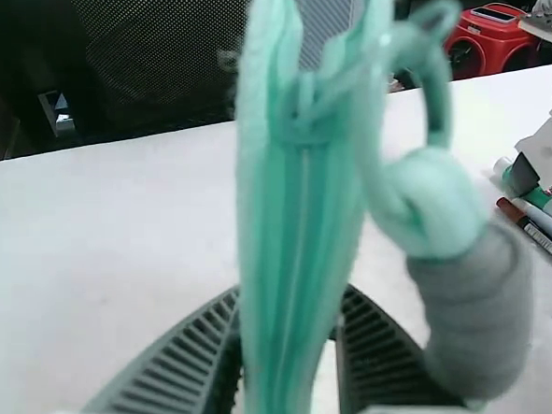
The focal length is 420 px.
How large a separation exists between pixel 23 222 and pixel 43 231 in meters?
0.025

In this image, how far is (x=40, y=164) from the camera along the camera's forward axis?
414 millimetres

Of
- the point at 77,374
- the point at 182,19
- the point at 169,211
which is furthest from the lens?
the point at 182,19

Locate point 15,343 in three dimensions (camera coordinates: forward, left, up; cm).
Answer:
(27.2, 16.6, -8.7)

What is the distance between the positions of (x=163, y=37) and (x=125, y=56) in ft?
0.211

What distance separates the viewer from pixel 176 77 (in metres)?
0.619

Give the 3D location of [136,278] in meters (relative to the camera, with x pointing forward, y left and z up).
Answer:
(0.300, 0.098, -0.050)

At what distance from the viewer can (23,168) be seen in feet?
1.351

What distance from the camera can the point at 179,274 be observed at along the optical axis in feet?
0.976

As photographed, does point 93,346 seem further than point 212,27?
No

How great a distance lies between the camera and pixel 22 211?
366mm

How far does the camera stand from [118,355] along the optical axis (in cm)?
25.8

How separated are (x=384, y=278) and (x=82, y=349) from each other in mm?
200

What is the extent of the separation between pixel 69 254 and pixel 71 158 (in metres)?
0.132

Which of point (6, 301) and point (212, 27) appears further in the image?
point (212, 27)

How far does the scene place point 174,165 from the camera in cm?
39.0

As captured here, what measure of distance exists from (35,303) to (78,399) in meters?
0.087

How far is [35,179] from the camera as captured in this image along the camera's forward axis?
39.7cm

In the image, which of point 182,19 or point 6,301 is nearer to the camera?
point 6,301

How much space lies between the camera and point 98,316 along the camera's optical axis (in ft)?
0.918

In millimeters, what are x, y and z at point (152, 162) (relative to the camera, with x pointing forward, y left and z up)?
(398, 115, 42)

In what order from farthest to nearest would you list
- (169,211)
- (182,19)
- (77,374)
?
1. (182,19)
2. (169,211)
3. (77,374)
